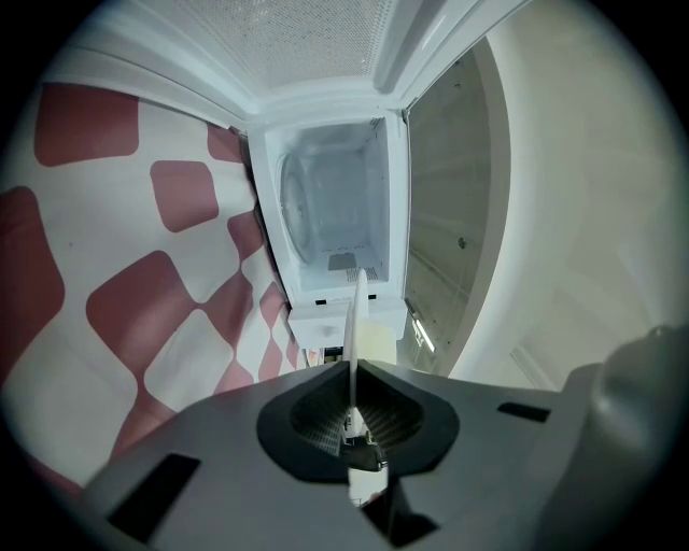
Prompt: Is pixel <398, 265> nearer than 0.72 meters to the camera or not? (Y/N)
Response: Y.

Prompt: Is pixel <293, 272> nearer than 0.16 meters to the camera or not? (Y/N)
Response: N.

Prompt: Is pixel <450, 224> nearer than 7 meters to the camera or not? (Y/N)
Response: Y.

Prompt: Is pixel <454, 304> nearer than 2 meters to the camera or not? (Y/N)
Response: N.

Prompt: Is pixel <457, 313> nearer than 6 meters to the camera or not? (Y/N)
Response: Y.

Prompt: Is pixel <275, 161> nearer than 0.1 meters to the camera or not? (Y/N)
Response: N.

